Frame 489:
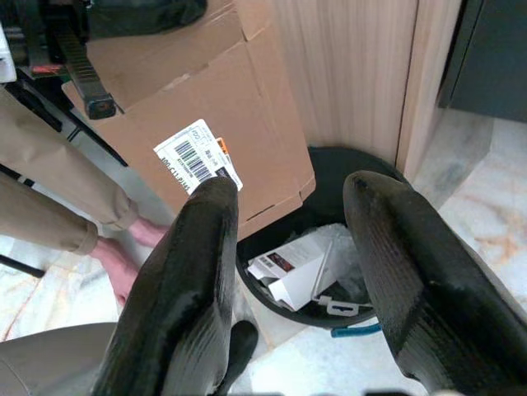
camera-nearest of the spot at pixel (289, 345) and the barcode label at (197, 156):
The barcode label at (197, 156)
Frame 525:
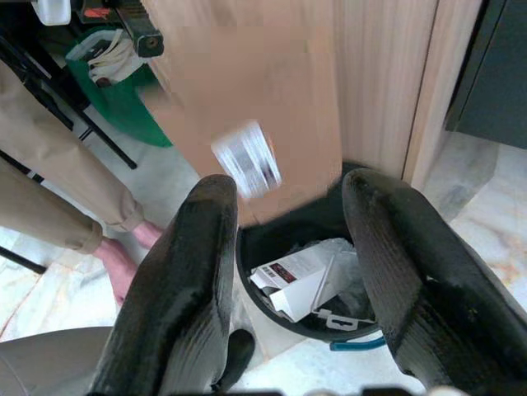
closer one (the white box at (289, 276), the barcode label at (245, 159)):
The barcode label
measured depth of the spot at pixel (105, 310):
92.8cm
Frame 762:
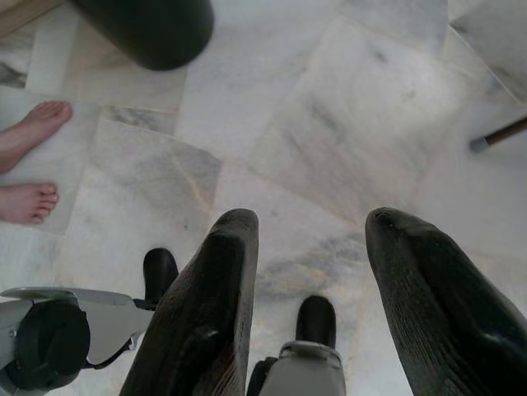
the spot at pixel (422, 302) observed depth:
6.5cm
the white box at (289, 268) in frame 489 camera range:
58.3cm
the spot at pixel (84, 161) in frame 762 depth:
76.3cm
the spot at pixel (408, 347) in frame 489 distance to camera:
6.8cm
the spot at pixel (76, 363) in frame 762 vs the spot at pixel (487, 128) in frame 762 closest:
The spot at pixel (76, 363) in frame 762
